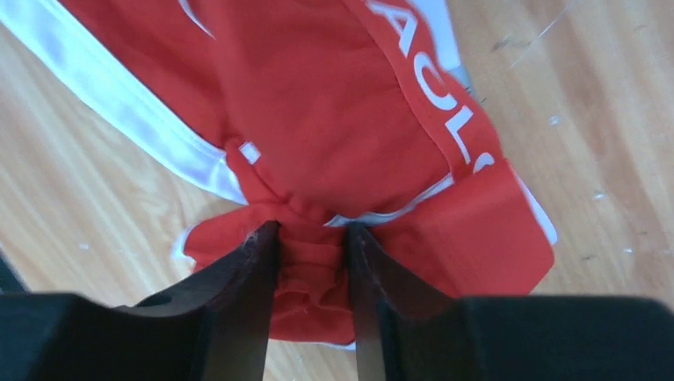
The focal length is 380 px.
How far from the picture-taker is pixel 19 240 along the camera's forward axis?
0.174 meters

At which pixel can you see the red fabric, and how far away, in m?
(329, 87), 0.129 m

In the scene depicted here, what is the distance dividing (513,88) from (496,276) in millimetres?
76

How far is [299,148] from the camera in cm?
13.2

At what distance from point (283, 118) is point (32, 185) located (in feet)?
0.420

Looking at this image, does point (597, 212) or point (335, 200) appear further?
point (597, 212)

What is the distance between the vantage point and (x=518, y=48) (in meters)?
0.151

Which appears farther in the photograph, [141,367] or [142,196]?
[142,196]

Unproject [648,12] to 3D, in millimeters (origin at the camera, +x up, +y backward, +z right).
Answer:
(69, -147, 122)

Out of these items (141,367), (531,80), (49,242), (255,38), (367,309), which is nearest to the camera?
(141,367)

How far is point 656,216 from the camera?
16.5cm

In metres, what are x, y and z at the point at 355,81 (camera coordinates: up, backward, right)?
(0.038, -0.130, 0.006)

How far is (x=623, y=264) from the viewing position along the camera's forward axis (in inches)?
6.69

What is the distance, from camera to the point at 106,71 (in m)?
0.138

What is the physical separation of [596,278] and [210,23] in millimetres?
194

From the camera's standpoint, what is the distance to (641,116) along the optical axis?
15.6 cm

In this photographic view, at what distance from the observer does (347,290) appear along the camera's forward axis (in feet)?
0.456

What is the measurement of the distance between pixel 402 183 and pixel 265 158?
0.164ft
